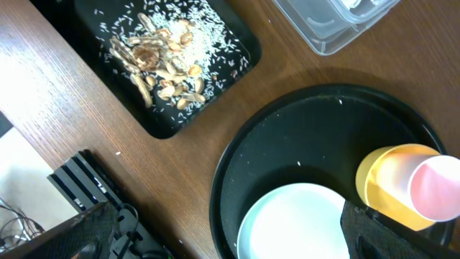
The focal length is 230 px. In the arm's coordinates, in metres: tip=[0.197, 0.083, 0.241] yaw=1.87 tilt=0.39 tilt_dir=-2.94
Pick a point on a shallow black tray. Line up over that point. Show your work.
Shallow black tray: at (155, 118)
Spot straight below the gripper: (223, 141)
Error right in the picture ≈ -0.099 m
Error up in the picture ≈ 0.034 m
Picture right, in the arm's axes = (cos(yaw), sin(yaw)) = (cos(1.87), sin(1.87)) = (-0.295, 0.956)
Picture up, in the arm's axes = (-sin(yaw), cos(yaw)) = (-0.956, -0.295)
Move = error right × picture right + error up × picture up = -0.099 × (-0.295, 0.956) + 0.034 × (-0.956, -0.295) = (-0.003, -0.105) m
Target = tip + move = (0.197, 0.083) + (-0.003, -0.105) = (0.194, -0.022) m
Distance to move = √((-0.003)² + (-0.105)²) = 0.105 m
Lined up to begin with (within 0.02 m)? 0.105 ≥ 0.02, so no
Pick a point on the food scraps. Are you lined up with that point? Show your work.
Food scraps: at (162, 61)
Spot straight below the gripper: (223, 141)
Error right in the picture ≈ -0.088 m
Error up in the picture ≈ 0.115 m
Picture right, in the arm's axes = (cos(yaw), sin(yaw)) = (cos(1.87), sin(1.87)) = (-0.295, 0.956)
Picture up, in the arm's axes = (-sin(yaw), cos(yaw)) = (-0.956, -0.295)
Move = error right × picture right + error up × picture up = -0.088 × (-0.295, 0.956) + 0.115 × (-0.956, -0.295) = (-0.084, -0.118) m
Target = tip + move = (0.197, 0.083) + (-0.084, -0.118) = (0.113, -0.035) m
Distance to move = √((-0.084)² + (-0.118)²) = 0.145 m
Lined up (within 0.02 m)? 0.145 ≥ 0.02, so no
